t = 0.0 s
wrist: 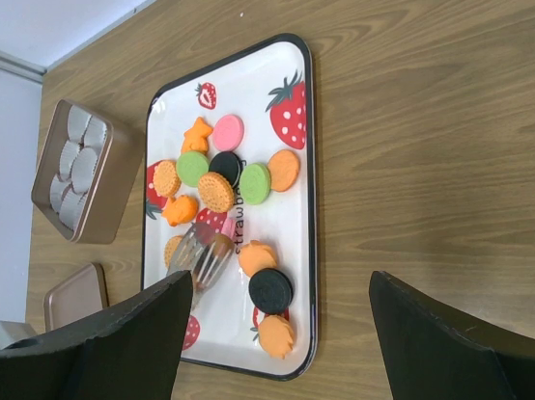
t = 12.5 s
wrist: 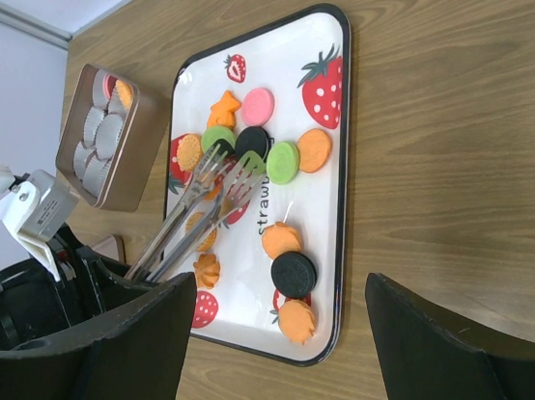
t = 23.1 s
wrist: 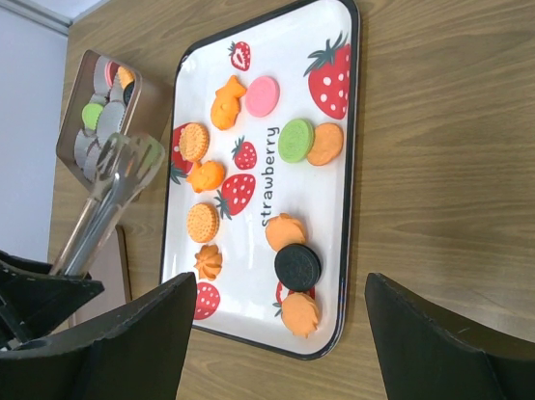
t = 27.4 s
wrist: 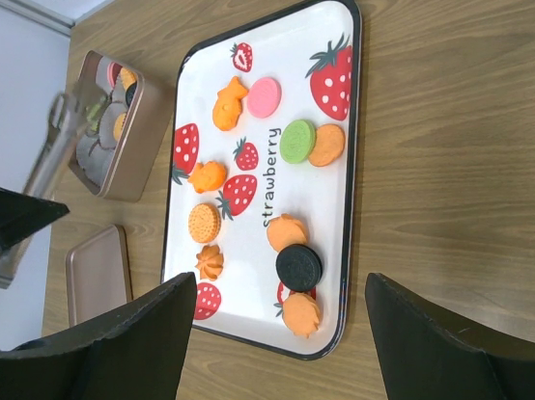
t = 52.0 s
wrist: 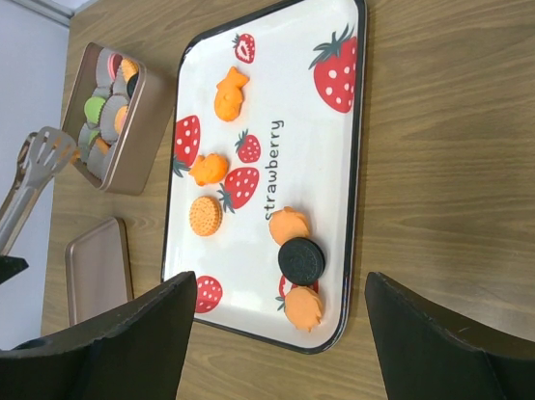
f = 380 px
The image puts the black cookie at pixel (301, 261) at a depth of 35 centimeters.
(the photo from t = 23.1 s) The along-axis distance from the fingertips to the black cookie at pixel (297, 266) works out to 11 centimeters.
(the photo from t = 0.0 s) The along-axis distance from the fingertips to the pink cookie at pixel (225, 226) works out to 19 centimeters.
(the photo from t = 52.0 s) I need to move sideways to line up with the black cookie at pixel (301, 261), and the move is 2 centimeters right.
